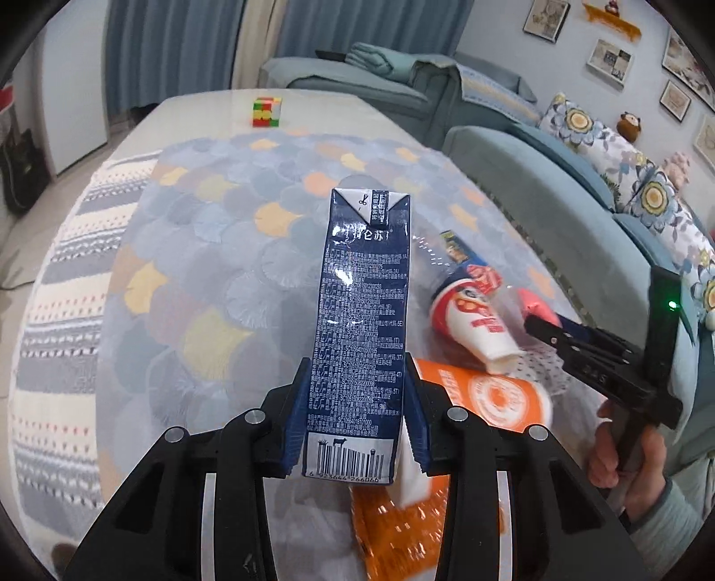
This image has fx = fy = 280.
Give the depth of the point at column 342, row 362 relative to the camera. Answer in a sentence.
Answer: Its depth is about 10.7 cm.
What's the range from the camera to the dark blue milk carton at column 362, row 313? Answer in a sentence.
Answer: I'd estimate 10.9 cm.
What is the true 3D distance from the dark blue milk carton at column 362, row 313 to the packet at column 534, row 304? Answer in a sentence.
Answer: The distance is about 19.4 cm.
